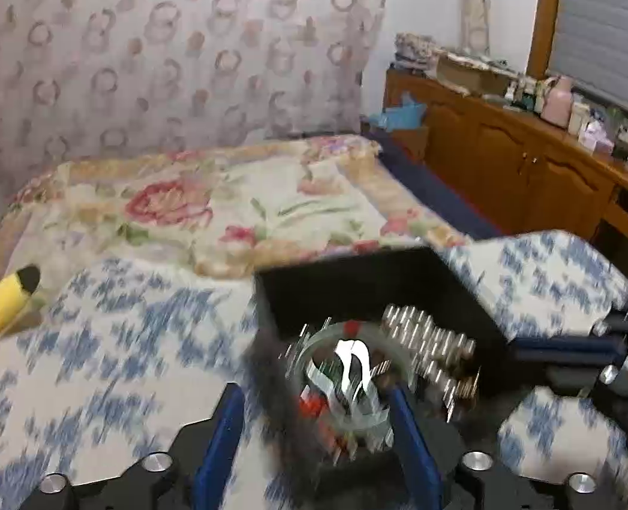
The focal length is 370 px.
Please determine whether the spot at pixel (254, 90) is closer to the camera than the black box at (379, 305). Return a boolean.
false

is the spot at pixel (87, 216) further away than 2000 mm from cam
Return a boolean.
false

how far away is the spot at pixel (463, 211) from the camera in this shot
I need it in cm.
That's 103.9 cm.

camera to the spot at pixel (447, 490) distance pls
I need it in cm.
It's 6.4 cm away.

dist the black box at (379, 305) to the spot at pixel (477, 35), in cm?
About 215.0 cm apart.

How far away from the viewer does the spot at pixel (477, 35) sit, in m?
Approximately 1.707 m.

